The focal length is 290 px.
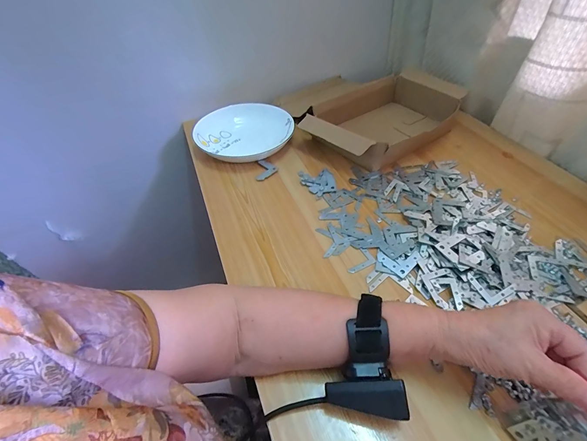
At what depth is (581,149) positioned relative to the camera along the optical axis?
1.724ft

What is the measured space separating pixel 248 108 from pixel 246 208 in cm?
30.6

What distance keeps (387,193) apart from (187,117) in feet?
1.683

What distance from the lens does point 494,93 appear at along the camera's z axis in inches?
24.55

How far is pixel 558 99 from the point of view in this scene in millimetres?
498

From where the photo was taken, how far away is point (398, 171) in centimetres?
53.2

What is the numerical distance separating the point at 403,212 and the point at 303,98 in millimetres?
488

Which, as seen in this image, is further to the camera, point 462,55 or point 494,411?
point 462,55

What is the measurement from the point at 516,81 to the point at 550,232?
30.3 cm

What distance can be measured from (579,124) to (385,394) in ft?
1.983

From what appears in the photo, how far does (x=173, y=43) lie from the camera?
41.1cm

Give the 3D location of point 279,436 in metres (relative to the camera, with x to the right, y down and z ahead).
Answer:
(-0.013, 0.200, 0.269)

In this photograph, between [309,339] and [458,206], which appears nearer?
[309,339]

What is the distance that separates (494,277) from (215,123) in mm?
592

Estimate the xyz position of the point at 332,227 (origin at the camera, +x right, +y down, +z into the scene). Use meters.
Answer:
(0.058, 0.010, 0.441)

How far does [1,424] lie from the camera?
114 millimetres

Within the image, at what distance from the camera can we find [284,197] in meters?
0.510

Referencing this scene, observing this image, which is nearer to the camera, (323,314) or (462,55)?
(323,314)

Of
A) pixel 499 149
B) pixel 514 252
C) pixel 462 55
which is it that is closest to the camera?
pixel 514 252

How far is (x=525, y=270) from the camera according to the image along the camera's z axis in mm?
371

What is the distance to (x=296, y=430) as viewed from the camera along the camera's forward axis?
27.1 centimetres

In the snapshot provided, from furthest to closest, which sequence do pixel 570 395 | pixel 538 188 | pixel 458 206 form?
1. pixel 538 188
2. pixel 458 206
3. pixel 570 395

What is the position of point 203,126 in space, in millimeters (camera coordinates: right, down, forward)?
(-201, -210, 648)
